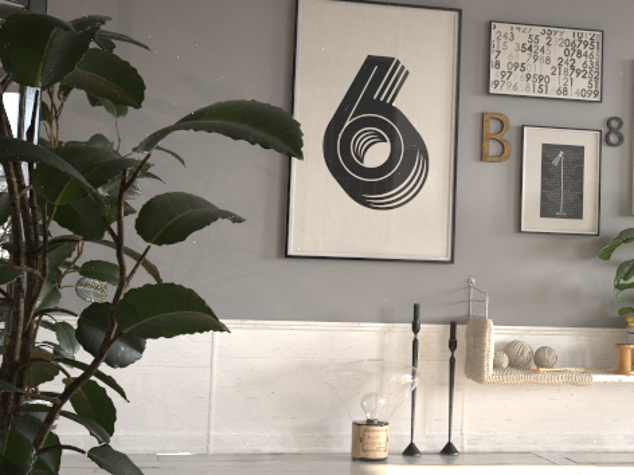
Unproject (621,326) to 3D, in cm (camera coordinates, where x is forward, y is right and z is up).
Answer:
(580, 151, -44)

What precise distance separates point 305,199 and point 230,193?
1.13ft

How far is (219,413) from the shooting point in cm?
549

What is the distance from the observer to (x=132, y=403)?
543 centimetres

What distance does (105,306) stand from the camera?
1879mm

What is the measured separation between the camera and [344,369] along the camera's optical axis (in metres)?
5.19

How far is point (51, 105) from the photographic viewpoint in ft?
16.1

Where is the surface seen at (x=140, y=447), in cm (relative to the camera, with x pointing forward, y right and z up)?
(542, -77, -93)

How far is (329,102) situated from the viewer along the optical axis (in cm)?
558

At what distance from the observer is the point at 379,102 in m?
5.62

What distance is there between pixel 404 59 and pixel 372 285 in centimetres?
109

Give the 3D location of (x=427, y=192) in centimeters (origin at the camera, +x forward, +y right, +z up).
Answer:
(564, 53, 21)

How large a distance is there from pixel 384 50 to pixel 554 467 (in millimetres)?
2082

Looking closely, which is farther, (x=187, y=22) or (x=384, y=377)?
(x=187, y=22)

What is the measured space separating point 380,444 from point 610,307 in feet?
4.57

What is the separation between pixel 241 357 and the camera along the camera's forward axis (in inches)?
217

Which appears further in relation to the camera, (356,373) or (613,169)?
(613,169)

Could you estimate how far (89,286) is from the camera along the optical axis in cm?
491

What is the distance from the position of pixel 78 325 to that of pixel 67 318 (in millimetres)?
3597

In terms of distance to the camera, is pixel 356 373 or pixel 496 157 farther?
pixel 496 157

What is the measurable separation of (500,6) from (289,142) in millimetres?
4374
